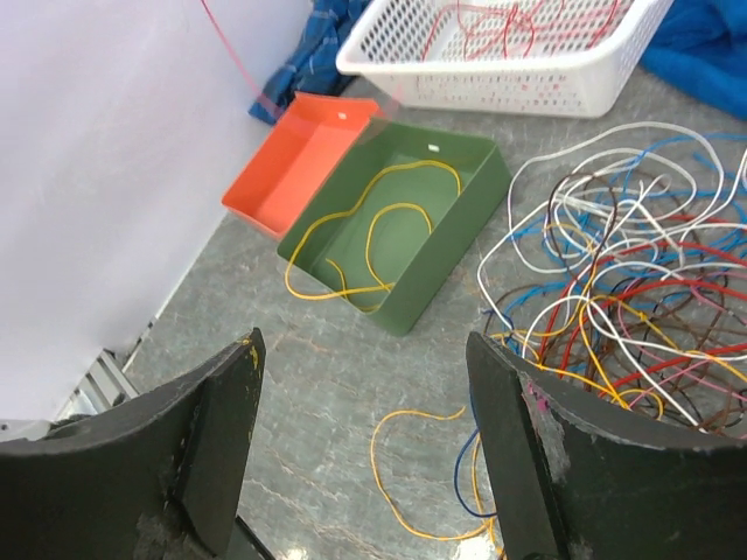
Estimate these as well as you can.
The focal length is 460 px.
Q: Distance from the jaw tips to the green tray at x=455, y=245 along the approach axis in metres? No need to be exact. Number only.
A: 0.22
